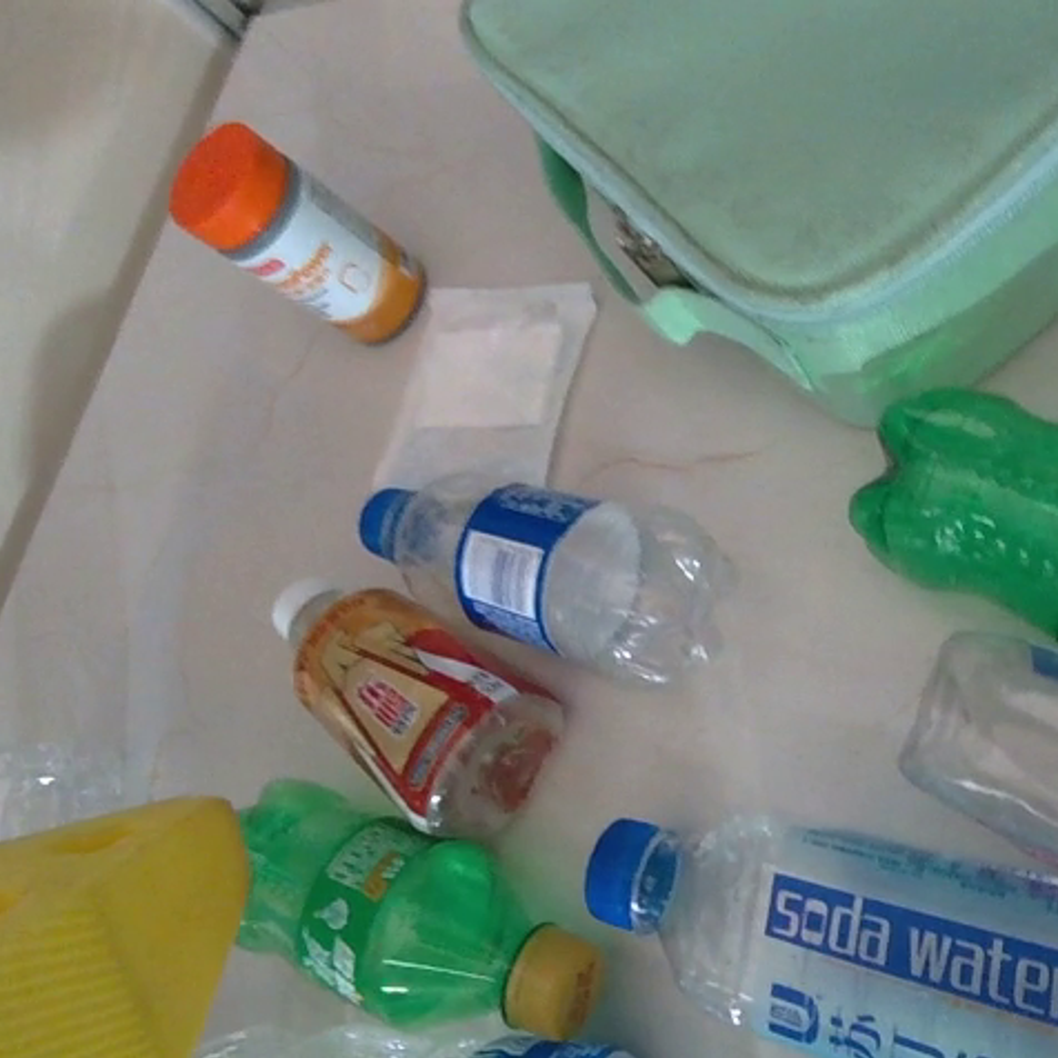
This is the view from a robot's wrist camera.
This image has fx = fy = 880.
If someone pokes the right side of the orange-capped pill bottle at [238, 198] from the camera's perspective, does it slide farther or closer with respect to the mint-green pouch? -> Farther
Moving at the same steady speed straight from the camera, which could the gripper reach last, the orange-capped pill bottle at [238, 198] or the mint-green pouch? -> The orange-capped pill bottle
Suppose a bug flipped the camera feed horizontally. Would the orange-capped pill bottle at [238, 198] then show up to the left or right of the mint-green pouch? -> Right
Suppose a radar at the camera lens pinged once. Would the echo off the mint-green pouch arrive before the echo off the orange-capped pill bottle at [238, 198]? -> Yes
